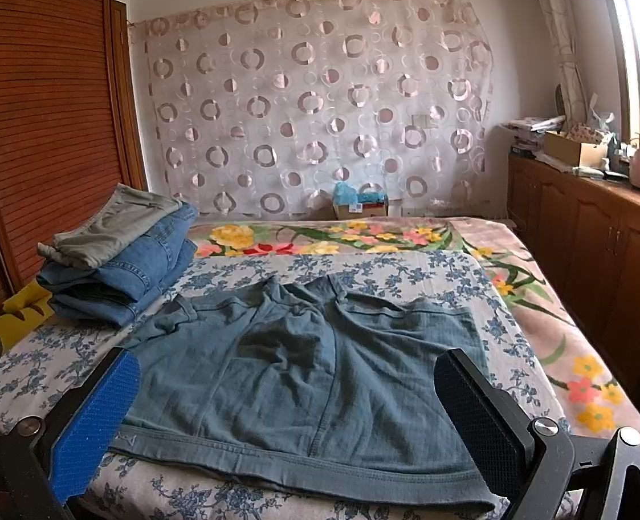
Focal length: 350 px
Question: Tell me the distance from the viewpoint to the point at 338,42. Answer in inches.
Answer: 78.4 in

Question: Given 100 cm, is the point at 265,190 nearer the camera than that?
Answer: no

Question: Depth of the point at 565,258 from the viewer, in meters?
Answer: 1.463 m

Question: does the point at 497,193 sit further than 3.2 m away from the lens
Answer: no

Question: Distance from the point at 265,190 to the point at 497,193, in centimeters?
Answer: 153.2 cm

